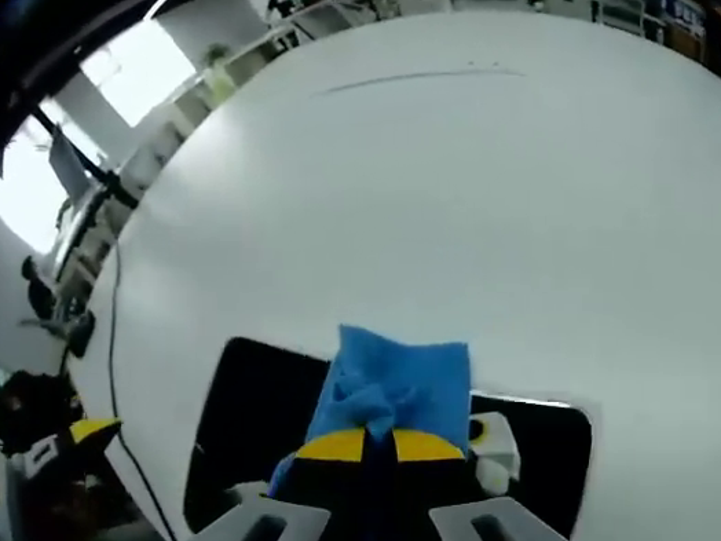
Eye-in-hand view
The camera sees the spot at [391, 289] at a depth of 17.3 centimeters.
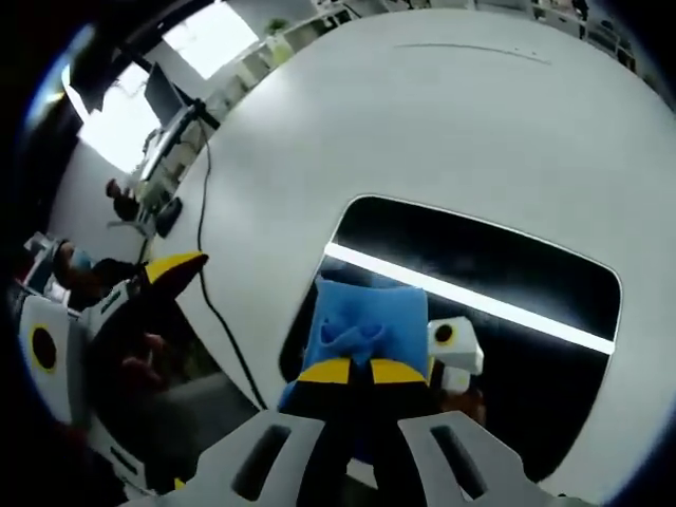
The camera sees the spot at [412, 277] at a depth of 13.8 centimeters.
